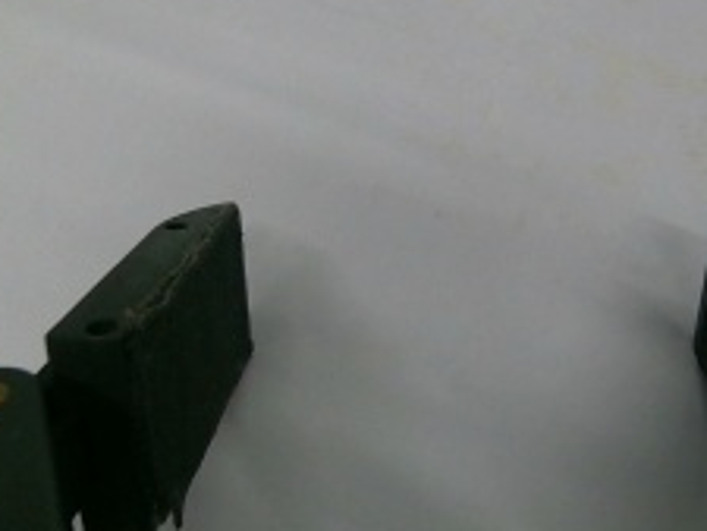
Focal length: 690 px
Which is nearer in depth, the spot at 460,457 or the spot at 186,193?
The spot at 460,457.

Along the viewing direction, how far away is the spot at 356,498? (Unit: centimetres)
9.6 centimetres.

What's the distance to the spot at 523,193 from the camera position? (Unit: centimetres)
11.5 centimetres.

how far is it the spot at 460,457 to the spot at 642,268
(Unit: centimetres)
4.2 centimetres.

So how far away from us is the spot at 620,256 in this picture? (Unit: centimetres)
10.8 centimetres.

